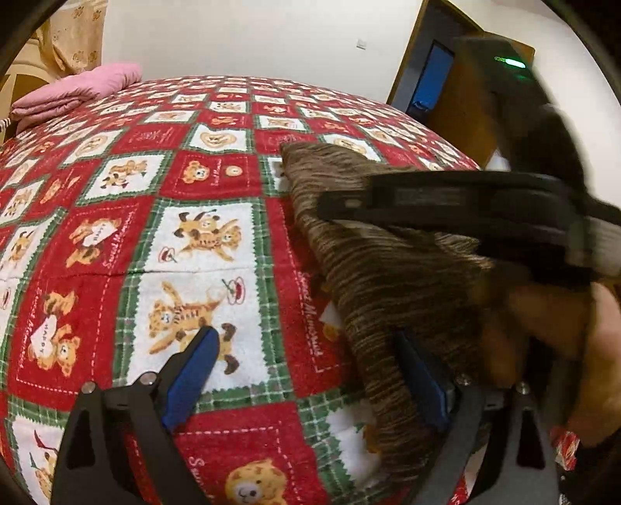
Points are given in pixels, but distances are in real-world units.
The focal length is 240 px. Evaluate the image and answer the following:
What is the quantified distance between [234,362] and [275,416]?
0.104 ft

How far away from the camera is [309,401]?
0.098m

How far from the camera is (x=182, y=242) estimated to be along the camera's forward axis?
5.62 inches

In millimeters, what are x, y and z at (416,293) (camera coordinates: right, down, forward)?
(61, 15, 117)

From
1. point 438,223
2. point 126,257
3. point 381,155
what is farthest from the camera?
point 381,155

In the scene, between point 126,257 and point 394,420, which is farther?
point 126,257

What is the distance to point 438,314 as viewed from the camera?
0.356 ft

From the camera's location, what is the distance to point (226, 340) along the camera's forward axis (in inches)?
4.28

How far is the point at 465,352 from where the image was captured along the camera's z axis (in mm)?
93

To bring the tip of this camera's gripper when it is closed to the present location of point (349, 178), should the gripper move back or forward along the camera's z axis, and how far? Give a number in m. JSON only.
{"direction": "forward", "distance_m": 0.057}

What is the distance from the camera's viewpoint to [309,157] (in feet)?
0.675

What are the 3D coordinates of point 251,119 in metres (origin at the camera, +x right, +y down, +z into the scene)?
(-0.088, -0.248, 0.343)

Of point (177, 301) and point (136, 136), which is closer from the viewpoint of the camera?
point (177, 301)

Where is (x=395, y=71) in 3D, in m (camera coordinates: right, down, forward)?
(0.860, -1.803, 1.539)

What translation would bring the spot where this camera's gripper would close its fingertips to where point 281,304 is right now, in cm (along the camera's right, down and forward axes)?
(-1.2, -1.2, 0.2)

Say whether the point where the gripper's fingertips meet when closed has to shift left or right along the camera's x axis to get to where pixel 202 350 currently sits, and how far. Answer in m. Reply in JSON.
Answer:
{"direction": "left", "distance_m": 0.043}

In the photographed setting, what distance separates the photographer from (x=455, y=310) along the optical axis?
4.24 inches

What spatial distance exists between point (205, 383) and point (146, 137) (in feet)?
0.985

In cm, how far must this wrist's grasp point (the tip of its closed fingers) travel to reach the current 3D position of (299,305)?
1.2

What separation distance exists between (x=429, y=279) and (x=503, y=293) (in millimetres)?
47

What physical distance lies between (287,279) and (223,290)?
40 millimetres

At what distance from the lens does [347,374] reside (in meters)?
0.113

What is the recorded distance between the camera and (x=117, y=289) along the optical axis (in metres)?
0.106

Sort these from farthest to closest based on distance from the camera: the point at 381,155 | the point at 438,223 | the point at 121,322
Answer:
the point at 381,155 > the point at 121,322 > the point at 438,223

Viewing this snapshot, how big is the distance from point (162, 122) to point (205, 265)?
28.9cm

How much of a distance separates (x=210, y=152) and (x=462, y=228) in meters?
0.262

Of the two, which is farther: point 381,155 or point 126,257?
point 381,155
